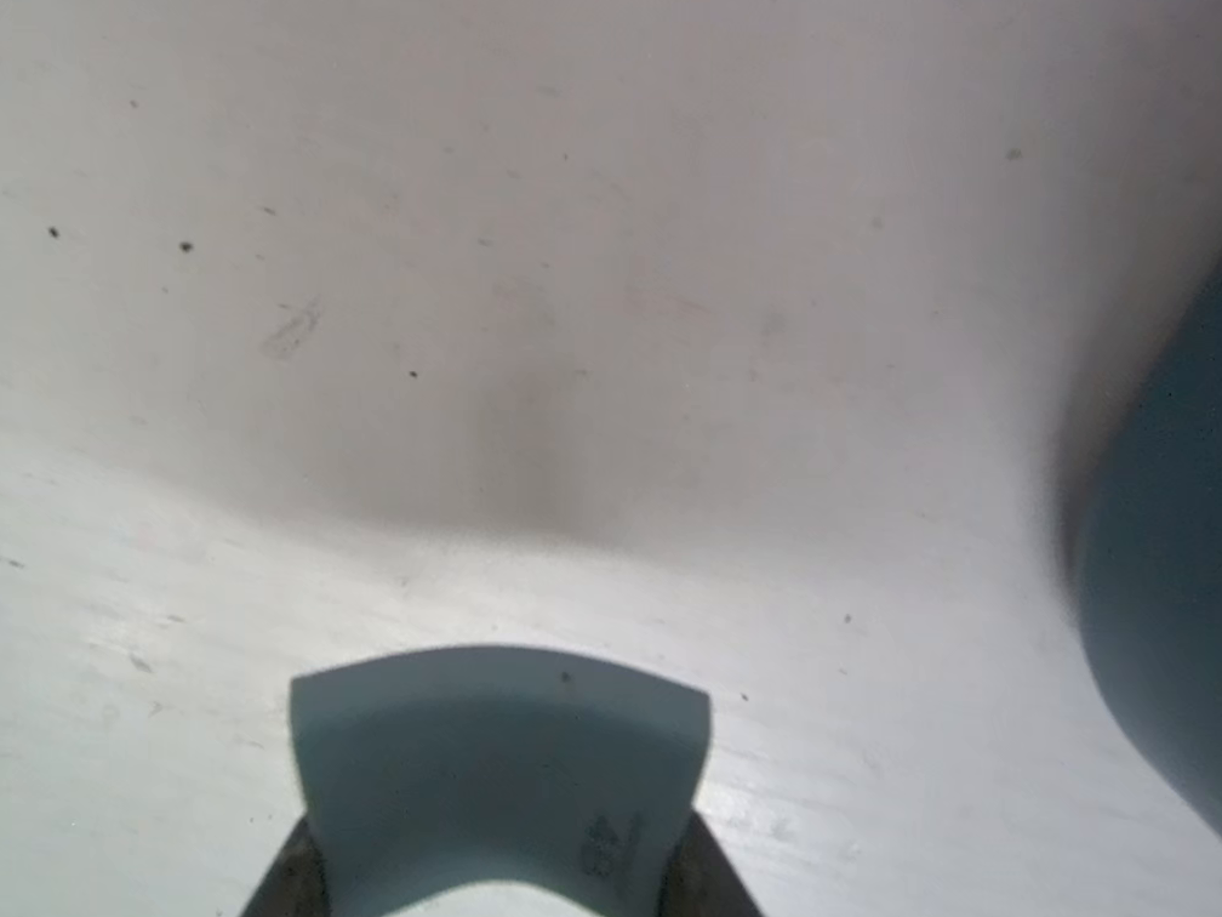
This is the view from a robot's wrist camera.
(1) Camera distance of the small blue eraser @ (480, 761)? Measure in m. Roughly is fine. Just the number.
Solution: 0.09
